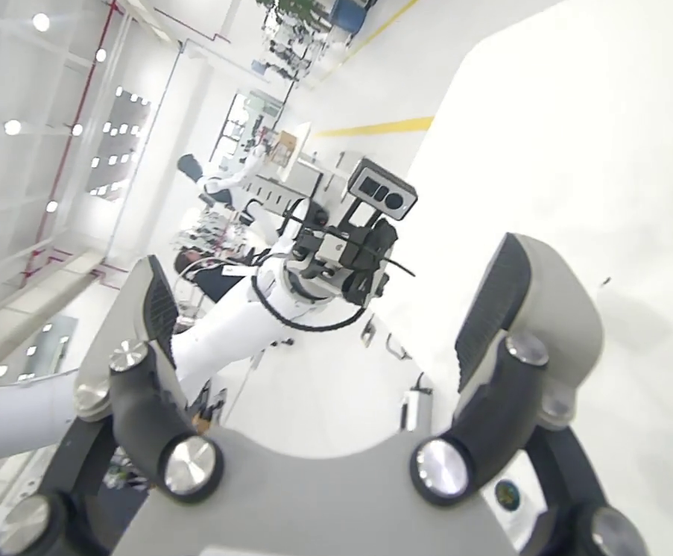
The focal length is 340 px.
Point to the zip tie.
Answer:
(394, 263)

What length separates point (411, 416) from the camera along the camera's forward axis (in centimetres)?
141.5

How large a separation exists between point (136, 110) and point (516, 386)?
7983 mm

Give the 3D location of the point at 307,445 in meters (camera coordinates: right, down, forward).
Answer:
(-0.192, 1.024, 2.249)

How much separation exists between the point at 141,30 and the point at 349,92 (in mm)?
4991

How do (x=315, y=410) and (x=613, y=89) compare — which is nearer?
(x=613, y=89)

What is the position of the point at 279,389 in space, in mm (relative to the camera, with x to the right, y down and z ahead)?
(-495, 922, 2978)

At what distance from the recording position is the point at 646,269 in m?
0.306

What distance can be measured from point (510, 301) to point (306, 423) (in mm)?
2455

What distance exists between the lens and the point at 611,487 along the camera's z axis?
0.297 metres

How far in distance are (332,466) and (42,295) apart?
26.167 feet

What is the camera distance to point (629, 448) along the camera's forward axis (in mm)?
292

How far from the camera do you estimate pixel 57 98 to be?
17.246 feet

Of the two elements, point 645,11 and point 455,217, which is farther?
point 455,217

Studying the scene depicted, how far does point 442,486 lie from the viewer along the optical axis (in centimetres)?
6.3

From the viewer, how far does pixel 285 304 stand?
376 millimetres

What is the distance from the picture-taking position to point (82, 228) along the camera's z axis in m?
6.435

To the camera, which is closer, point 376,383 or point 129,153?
point 376,383
